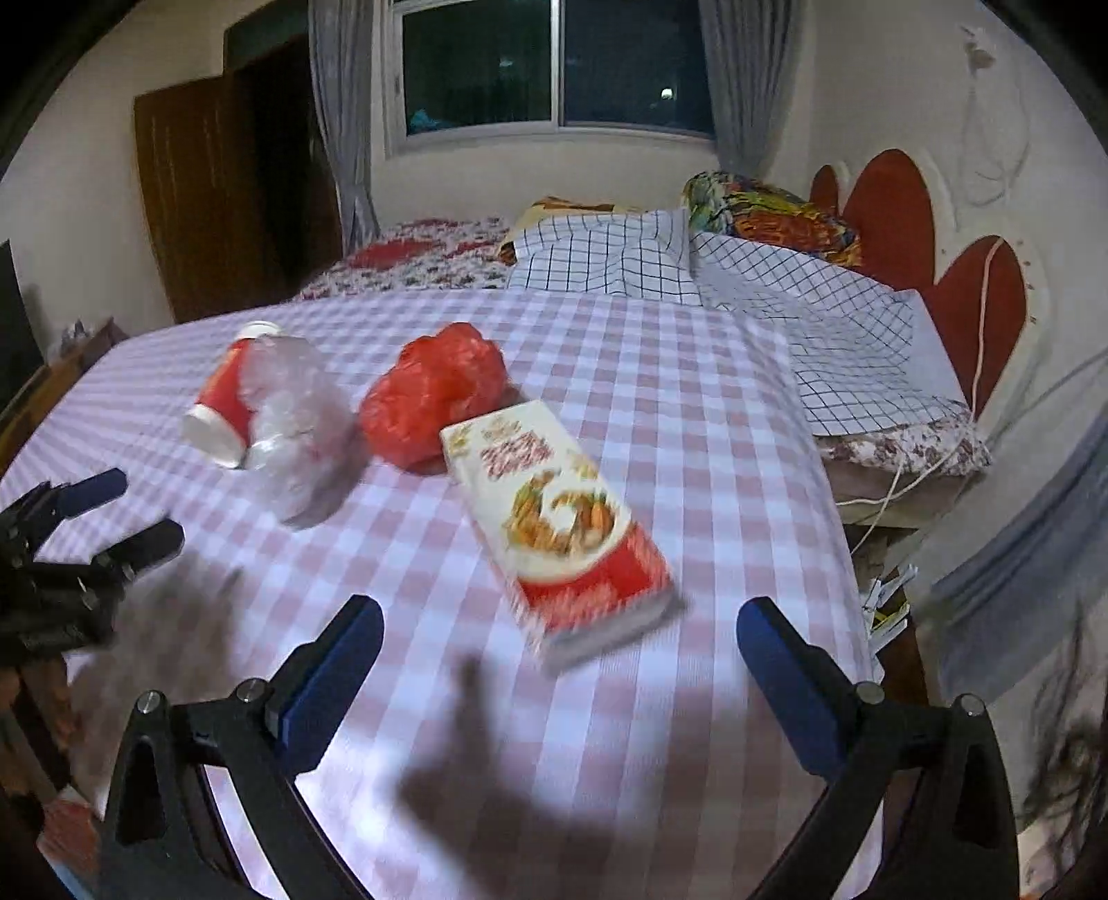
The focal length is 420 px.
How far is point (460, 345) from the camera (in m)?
0.204
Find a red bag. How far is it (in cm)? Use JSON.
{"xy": [435, 401], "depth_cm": 18.7}
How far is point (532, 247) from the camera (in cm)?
104.6
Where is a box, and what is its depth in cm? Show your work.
Position in the image: (561, 520)
Edges: (490, 557), (618, 494)
Size in pixels = √((618 − 490)² + (557 − 494)²) = 143 px
True size ≈ 5.1 cm
Depth = focal length × true size ÷ size in pixels = 420 × 5.1 ÷ 143 = 15.0 cm
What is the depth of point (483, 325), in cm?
32.5
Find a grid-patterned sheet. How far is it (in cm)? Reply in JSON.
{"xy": [796, 304], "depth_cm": 98.2}
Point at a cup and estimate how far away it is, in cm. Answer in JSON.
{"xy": [221, 409], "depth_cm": 18.6}
